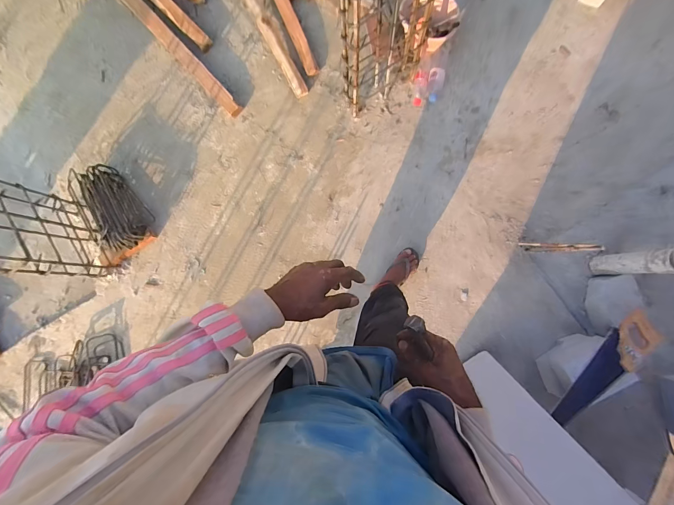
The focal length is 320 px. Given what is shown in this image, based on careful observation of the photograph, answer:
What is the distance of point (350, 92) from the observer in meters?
1.35

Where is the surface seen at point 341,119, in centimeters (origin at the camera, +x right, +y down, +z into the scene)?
(2.1, -61.4, 143.7)

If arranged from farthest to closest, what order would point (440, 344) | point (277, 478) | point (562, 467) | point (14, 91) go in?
point (14, 91) > point (562, 467) > point (440, 344) > point (277, 478)

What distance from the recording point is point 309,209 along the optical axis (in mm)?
1418

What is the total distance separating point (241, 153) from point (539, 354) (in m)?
1.54

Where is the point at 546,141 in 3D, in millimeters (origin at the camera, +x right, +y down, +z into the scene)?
(937, -496, 1360)

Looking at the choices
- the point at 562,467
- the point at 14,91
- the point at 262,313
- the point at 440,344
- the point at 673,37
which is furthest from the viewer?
the point at 14,91

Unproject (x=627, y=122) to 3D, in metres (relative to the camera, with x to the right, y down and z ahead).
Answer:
(1.331, -0.594, 1.373)

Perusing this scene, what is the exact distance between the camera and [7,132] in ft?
5.32

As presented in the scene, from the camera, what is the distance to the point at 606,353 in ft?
3.47

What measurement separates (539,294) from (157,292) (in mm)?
1634

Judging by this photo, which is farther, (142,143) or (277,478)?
(142,143)

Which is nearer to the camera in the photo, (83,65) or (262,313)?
(262,313)

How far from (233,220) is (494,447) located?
1336mm

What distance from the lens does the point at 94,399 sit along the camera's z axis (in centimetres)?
31.1

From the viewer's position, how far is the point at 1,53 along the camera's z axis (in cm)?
169.3

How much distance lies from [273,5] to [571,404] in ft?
6.94

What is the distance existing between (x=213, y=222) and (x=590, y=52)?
192.1cm

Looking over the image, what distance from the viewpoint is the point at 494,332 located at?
1301mm

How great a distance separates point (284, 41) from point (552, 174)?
1.39 metres

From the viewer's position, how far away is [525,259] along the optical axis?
1.29 meters

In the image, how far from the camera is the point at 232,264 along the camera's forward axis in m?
1.41

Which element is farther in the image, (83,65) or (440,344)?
(83,65)
